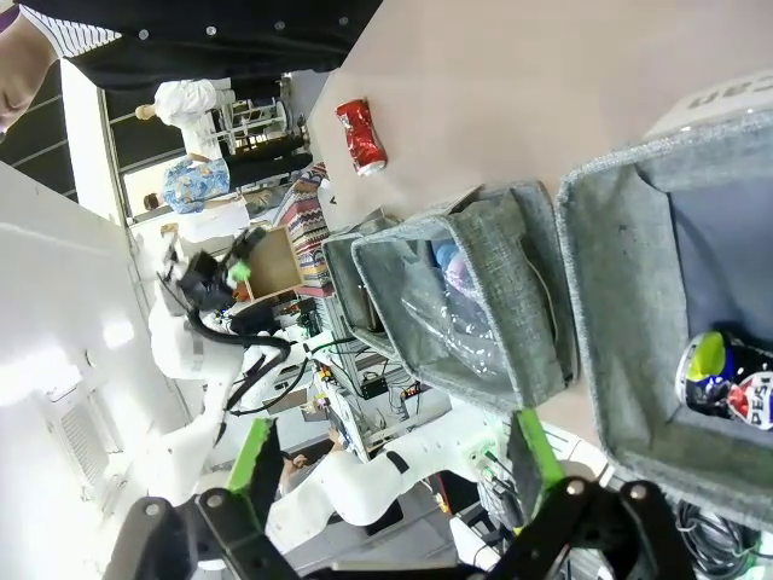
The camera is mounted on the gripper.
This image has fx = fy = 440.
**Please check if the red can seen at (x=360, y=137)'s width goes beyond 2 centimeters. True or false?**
true

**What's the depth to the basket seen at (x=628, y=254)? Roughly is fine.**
Depth: 30 centimeters.

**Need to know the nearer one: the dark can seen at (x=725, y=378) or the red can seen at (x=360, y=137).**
Pretty sure it's the dark can.

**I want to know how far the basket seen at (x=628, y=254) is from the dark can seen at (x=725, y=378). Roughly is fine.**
About 12 centimeters.

